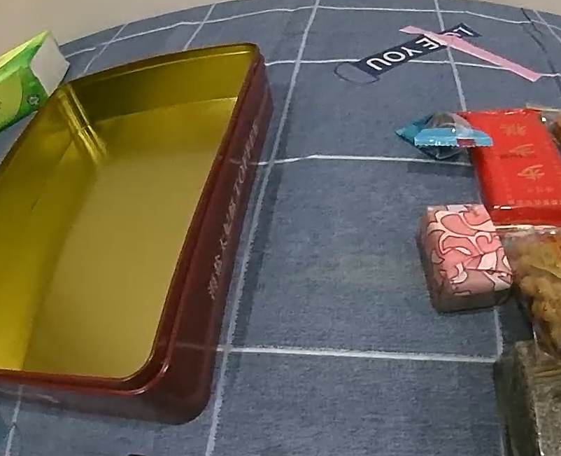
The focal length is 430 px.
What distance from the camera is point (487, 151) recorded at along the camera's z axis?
231 mm

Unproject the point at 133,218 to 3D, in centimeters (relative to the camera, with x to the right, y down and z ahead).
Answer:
(-9.2, -0.9, 25.8)

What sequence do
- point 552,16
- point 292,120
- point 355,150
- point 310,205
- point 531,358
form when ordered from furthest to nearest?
point 552,16 > point 292,120 > point 355,150 > point 310,205 > point 531,358

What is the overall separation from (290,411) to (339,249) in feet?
0.28

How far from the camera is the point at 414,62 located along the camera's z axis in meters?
0.32

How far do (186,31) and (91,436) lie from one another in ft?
1.34

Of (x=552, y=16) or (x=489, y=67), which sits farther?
(x=552, y=16)

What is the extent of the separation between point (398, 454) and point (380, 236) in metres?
0.11

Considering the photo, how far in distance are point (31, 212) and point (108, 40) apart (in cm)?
29.8

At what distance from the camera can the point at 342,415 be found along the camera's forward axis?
162 mm

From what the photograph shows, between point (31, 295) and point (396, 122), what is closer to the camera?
point (31, 295)

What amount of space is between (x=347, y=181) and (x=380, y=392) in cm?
12.5

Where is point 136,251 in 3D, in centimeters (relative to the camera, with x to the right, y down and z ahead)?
(-8.4, 1.0, 24.1)

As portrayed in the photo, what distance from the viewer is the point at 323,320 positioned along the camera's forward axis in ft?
0.63

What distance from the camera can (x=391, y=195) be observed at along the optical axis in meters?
0.23

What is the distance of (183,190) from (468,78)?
22.7 centimetres

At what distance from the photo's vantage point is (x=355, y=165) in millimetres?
253

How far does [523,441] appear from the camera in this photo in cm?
12.9

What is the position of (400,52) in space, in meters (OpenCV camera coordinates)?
(0.095, -0.154, 0.335)

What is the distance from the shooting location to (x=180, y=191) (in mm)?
264

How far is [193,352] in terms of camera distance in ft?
0.55

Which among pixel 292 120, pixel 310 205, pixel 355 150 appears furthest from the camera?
pixel 292 120

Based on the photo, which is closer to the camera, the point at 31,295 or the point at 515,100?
the point at 31,295
